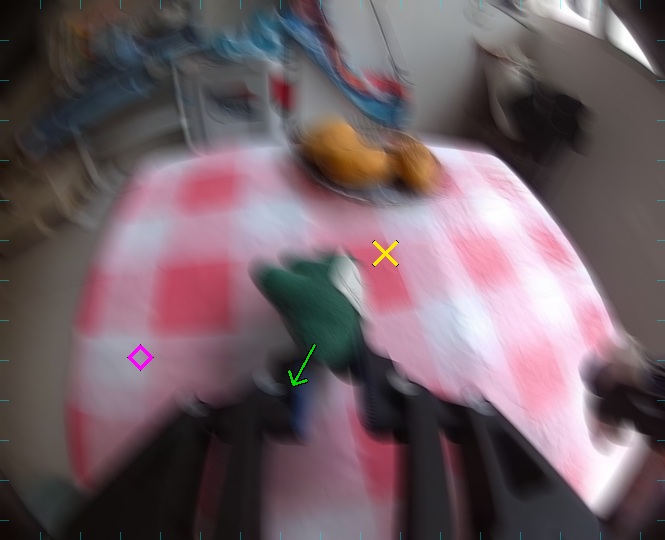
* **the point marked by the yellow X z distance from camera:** 18 cm
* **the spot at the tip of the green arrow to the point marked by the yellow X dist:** 12 cm
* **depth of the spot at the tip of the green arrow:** 8 cm
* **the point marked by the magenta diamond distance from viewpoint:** 12 cm
